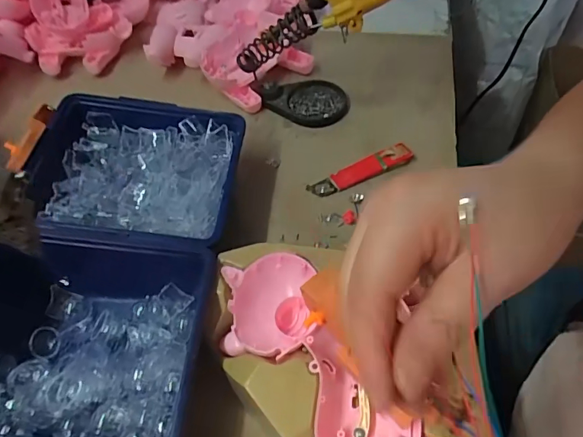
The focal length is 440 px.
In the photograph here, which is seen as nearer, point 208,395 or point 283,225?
point 208,395

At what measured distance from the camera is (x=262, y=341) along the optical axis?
0.999 ft

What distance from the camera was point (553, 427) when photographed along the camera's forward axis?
29.6 cm

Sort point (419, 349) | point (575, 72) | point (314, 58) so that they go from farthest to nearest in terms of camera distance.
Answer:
point (575, 72) → point (314, 58) → point (419, 349)

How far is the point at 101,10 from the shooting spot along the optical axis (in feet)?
1.780

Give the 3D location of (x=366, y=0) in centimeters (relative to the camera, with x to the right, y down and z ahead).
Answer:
(6.4, -18.5, 37.2)

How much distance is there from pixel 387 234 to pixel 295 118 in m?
0.337

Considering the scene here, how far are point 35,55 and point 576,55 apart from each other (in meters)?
0.919

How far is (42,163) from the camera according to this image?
356mm

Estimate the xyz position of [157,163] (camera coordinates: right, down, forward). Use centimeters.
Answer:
(-11.7, -4.8, 38.2)

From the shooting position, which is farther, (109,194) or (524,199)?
(109,194)

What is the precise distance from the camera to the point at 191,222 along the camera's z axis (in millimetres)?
363

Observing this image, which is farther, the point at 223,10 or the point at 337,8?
the point at 223,10

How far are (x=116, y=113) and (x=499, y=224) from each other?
352mm

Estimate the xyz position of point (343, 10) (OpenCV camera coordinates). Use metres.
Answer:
(0.046, -0.181, 0.382)

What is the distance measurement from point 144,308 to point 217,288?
0.242 ft

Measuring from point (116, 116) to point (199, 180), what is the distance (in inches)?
3.98

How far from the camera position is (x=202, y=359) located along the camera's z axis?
306mm

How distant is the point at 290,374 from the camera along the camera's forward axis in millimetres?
267

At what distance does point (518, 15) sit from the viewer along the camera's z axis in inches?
28.71

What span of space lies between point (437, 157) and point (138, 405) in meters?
0.342

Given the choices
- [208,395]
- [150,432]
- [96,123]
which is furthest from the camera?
[96,123]

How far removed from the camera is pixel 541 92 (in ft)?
2.859
